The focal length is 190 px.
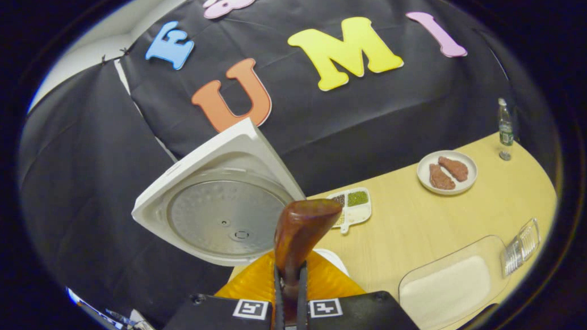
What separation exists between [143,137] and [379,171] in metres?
1.00

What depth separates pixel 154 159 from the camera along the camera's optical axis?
0.60m

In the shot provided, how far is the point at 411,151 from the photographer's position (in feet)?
2.08

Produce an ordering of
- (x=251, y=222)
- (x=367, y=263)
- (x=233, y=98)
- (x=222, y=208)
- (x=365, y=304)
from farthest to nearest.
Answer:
(x=233, y=98)
(x=367, y=263)
(x=251, y=222)
(x=222, y=208)
(x=365, y=304)

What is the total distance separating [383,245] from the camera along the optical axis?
37.3cm

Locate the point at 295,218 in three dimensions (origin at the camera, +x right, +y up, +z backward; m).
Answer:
(0.001, -0.029, -0.083)

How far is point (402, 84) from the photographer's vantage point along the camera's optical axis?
0.53m

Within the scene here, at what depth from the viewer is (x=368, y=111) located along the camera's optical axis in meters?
0.62

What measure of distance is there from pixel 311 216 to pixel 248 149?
0.11 m

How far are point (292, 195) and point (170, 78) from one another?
0.82m

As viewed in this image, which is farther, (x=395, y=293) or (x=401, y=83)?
(x=401, y=83)

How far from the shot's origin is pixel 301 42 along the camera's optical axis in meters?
0.54

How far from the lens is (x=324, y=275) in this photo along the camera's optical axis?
0.09m

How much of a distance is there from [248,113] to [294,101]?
0.630 feet

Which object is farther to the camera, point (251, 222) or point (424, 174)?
point (424, 174)

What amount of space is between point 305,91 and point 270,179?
1.804 ft

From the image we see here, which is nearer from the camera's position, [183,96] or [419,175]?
[419,175]

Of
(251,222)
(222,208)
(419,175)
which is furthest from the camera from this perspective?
(419,175)

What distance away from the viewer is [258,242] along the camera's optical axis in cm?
26.0

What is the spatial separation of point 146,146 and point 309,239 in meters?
0.80

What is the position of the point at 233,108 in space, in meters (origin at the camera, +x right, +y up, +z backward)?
(-0.245, 0.268, -0.689)

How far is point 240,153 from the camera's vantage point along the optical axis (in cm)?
17.1

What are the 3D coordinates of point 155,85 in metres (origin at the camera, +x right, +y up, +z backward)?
(-0.597, 0.421, -0.555)
